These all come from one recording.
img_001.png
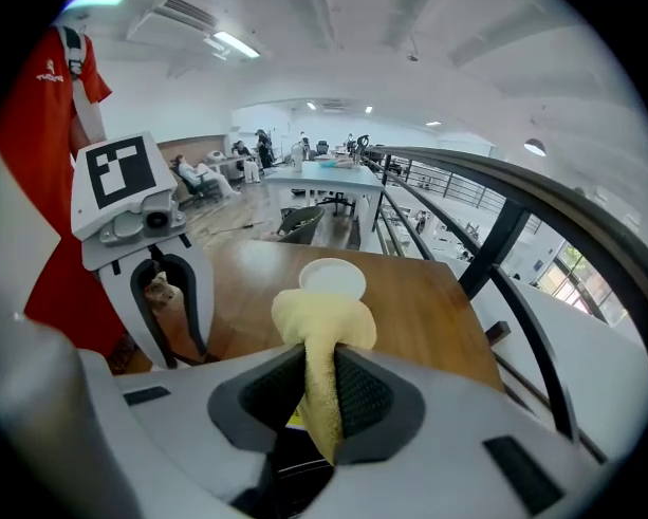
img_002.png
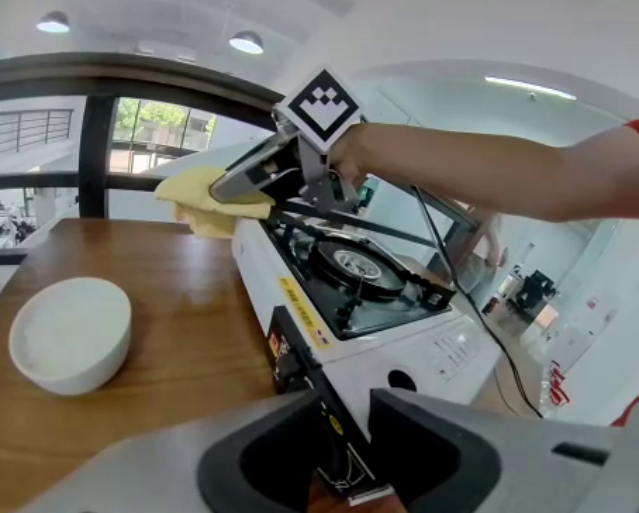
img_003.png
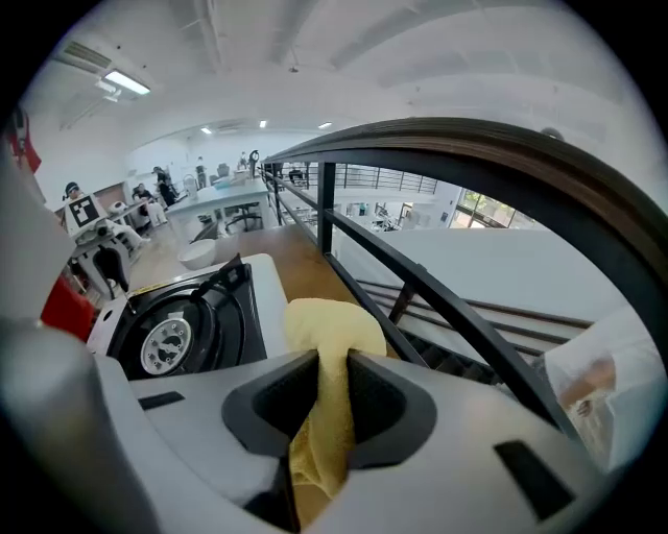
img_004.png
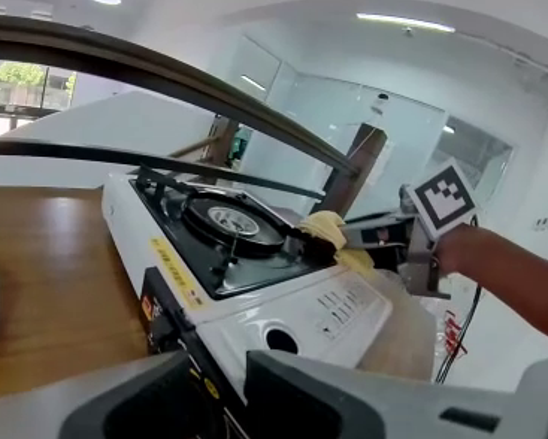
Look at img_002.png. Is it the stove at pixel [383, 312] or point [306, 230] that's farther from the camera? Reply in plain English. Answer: Point [306, 230] is farther.
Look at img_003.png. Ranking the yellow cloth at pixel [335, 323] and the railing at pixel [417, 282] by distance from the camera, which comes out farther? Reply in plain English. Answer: I think the railing.
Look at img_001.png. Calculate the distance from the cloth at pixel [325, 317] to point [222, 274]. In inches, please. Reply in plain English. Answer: Just about 11.4 inches.
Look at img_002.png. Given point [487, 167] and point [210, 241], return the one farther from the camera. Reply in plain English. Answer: Farther: point [210, 241]
